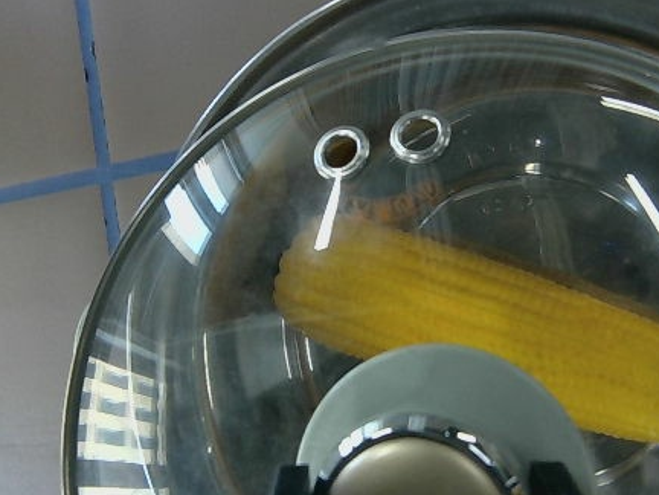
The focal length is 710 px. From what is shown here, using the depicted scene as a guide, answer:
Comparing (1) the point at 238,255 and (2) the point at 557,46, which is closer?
(2) the point at 557,46

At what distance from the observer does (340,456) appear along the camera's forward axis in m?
0.14

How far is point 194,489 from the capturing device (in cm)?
24.8

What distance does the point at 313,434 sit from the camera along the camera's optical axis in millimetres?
163

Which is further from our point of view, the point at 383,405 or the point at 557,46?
the point at 557,46

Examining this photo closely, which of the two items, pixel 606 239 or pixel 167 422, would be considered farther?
pixel 167 422

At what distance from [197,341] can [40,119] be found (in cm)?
25.8

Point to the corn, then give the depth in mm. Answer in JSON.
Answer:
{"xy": [516, 312], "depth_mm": 232}

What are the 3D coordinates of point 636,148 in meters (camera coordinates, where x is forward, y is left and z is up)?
(0.205, -0.092, 0.029)

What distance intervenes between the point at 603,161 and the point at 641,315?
2.08 inches

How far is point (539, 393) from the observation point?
0.16 metres

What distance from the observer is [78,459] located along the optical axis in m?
0.24

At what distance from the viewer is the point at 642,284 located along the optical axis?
22.6cm

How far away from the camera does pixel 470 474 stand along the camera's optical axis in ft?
0.43

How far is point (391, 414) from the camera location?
0.475ft

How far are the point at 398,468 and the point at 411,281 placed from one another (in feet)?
0.36

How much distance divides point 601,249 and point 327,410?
117 millimetres

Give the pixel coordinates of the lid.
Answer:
(180, 333)

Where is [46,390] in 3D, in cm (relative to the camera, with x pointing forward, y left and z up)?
(45.2, 17.6, -8.9)
